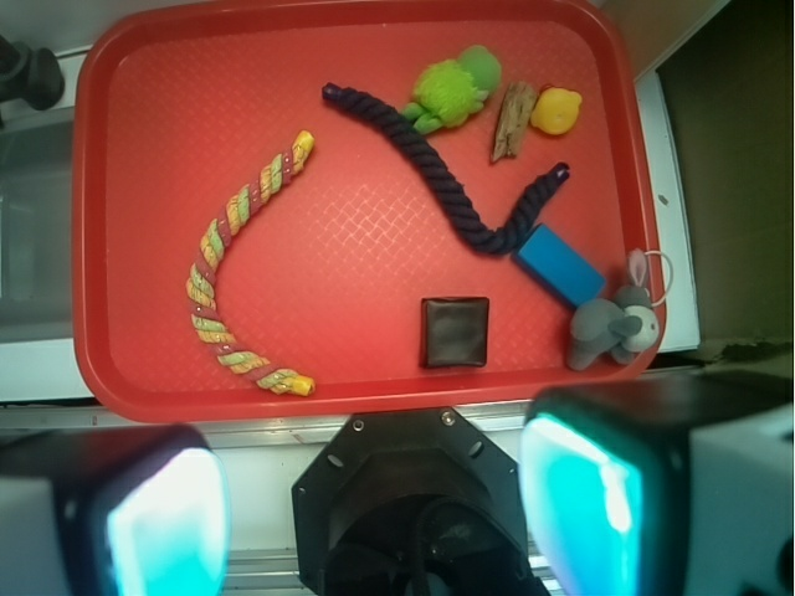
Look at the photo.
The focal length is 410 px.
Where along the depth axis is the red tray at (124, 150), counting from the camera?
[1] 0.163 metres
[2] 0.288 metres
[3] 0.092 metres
2
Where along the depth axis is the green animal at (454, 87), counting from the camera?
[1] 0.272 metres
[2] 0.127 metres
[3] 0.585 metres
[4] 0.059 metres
1
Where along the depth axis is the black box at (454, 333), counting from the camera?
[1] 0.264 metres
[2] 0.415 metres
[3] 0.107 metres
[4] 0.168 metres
1
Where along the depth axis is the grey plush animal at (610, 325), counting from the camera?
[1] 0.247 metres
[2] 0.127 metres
1
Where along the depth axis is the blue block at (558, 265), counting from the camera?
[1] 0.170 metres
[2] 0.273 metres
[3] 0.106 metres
2
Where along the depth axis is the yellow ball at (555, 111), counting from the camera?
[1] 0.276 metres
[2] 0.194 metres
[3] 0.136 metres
1
